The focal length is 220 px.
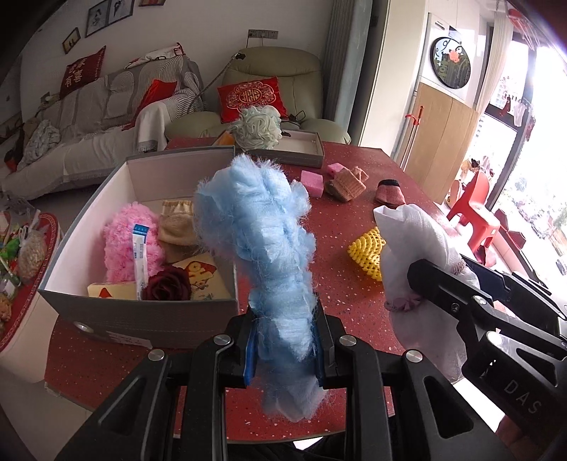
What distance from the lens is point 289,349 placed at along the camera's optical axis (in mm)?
75

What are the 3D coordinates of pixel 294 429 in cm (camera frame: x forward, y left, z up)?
(14.5, -0.9, -17.1)

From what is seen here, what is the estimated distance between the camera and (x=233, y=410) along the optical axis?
15.3 centimetres

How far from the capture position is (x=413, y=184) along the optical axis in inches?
21.13

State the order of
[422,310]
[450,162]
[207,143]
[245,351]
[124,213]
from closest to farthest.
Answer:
[245,351] < [422,310] < [124,213] < [207,143] < [450,162]

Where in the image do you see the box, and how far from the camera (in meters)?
(141, 319), 0.138 meters

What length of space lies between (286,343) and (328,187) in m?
0.378

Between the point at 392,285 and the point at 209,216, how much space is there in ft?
0.344

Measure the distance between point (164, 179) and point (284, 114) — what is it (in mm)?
1136

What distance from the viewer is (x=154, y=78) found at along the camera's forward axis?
1.131 meters

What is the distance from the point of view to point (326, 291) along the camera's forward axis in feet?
0.866

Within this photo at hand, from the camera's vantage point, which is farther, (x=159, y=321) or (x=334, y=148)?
(x=334, y=148)

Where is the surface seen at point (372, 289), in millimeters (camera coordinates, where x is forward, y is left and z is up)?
(272, -117, -63)

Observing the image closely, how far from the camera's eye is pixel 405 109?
1129 mm

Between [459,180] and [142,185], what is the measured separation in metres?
2.355

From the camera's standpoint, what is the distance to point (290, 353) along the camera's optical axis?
0.075 meters

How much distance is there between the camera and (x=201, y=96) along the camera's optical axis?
1.406 meters
